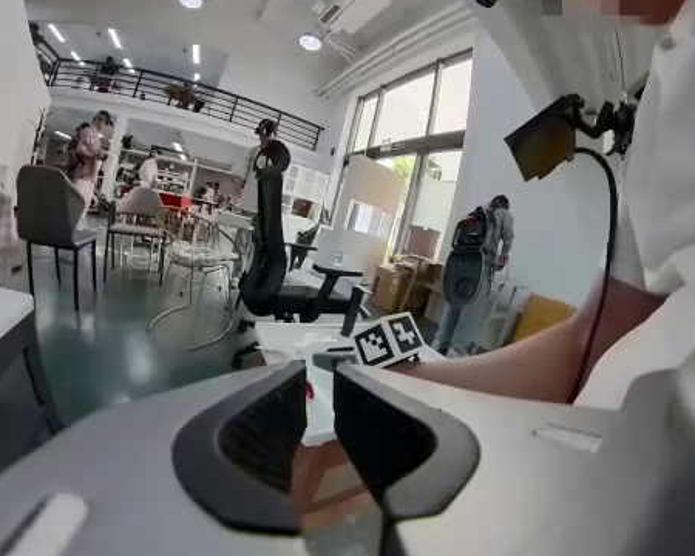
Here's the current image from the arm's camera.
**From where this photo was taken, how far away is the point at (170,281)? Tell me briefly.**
In camera coordinates, the point at (170,281) has a depth of 1771 millimeters.

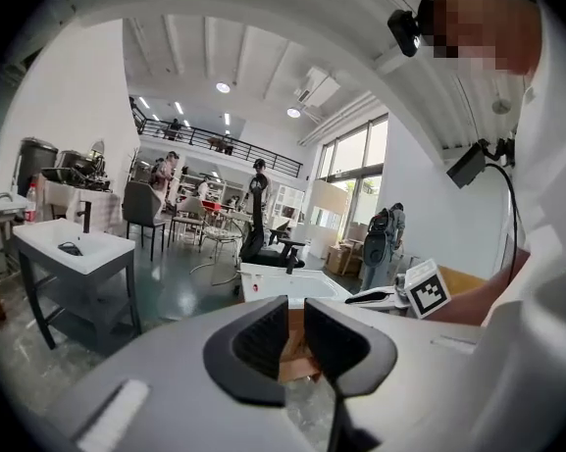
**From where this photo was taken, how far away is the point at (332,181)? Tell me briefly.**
In camera coordinates, the point at (332,181) has a depth of 5038 millimeters.

